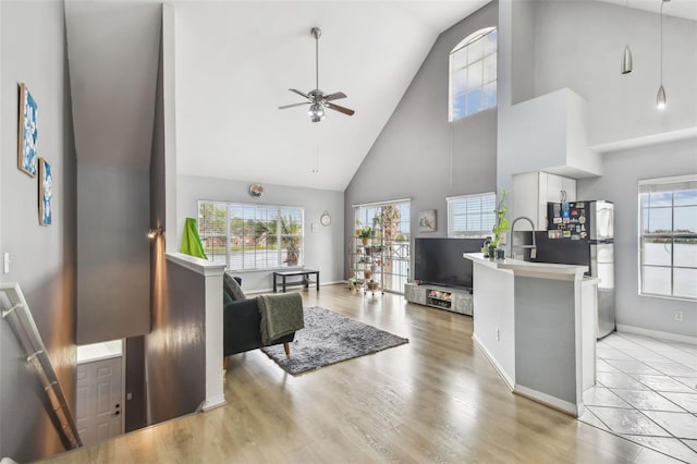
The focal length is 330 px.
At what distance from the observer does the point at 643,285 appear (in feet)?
14.5

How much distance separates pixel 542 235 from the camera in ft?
15.3

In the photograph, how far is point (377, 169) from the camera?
7.85 metres

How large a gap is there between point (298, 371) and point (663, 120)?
202 inches

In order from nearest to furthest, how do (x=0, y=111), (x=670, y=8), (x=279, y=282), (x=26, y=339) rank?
(x=0, y=111) → (x=26, y=339) → (x=670, y=8) → (x=279, y=282)

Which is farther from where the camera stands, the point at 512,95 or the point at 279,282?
the point at 279,282

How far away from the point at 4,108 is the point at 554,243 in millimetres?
5537

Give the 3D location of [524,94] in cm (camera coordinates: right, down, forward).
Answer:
(268, -210, 497)

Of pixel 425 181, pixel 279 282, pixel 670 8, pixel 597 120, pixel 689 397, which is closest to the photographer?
pixel 689 397

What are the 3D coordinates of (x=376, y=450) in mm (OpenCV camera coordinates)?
(178, 1399, 2090)

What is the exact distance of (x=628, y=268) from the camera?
451cm

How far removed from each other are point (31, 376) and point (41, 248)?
44.1 inches

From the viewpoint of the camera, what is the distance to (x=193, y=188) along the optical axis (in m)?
6.83

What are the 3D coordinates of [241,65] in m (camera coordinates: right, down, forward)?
(-1.70, -2.62, 5.16)

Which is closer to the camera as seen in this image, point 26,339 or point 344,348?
point 26,339

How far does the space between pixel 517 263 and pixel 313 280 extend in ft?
20.1

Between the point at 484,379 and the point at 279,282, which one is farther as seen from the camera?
the point at 279,282

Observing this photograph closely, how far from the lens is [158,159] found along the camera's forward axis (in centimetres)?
468

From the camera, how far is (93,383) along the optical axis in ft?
19.7

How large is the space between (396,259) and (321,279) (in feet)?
7.35

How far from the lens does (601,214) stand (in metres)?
4.27

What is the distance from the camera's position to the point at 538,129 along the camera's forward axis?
14.6 ft

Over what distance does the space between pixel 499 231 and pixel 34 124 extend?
3950 millimetres
